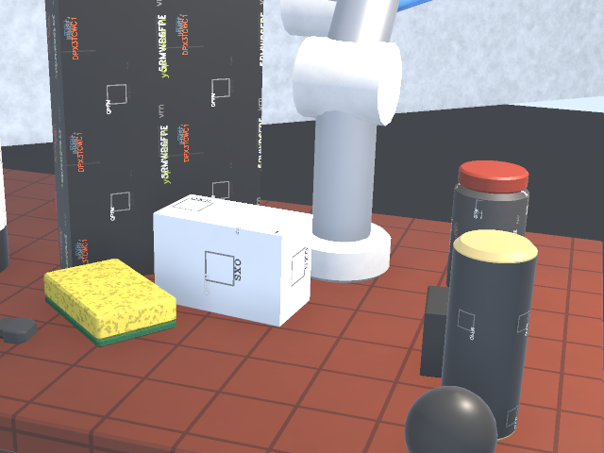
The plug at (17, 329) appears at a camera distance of 72 cm.
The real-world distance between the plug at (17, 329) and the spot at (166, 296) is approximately 12 cm.
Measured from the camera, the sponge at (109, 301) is 74 cm away.
